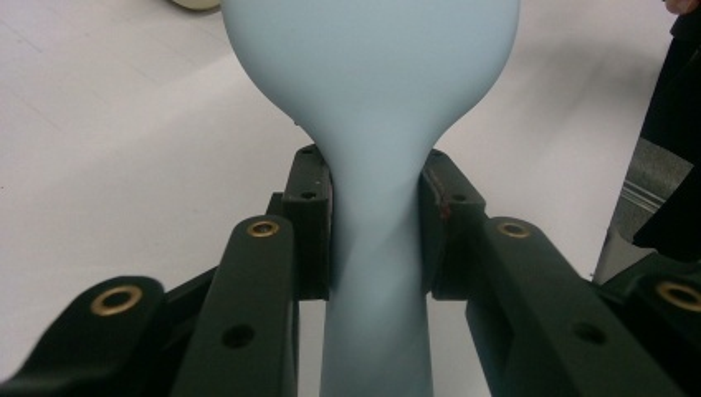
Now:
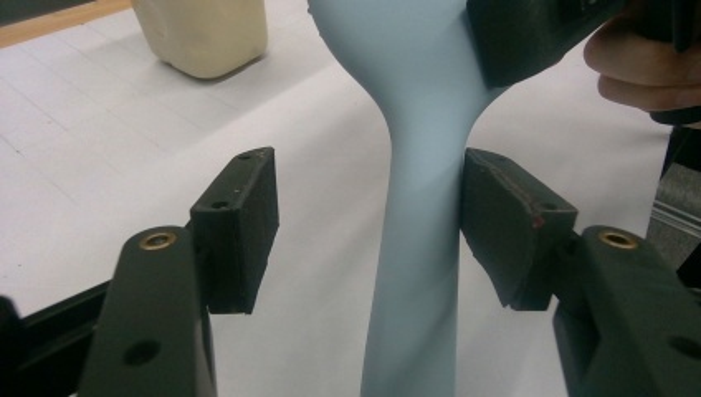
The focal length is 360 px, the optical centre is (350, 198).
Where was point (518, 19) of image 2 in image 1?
moved
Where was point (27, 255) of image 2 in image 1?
[9, 178]
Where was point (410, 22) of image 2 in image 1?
moved
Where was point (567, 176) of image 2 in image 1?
[555, 133]
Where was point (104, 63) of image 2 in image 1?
out of view
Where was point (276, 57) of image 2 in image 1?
out of view
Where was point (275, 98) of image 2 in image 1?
hidden
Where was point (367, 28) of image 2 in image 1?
moved
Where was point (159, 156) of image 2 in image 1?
[147, 86]
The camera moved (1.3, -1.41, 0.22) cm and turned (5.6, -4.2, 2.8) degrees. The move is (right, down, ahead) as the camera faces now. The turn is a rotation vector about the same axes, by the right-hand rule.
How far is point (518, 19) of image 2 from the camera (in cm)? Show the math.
Same point in image 1: it moved, so can't triangulate
Depth ≈ 8.5 cm
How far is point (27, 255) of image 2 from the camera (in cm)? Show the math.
Same point in image 1: (9, 178)
Lens distortion: small
Without the rotation = (9, 178) rotated by (-5.6, 4.2, -2.8) degrees = (56, 228)
Disparity in x = 56 - 27 = 29 px
Pixels from centre = 56 - 350 = -294 px
Depth = (focal length × move right - pixels from centre × move ahead) / disparity = (360 × 1.3 - (-294) × 0.22) / 29 = (468 - (-64.68)) / 29 = 532.68 / 29 = 18.4 cm
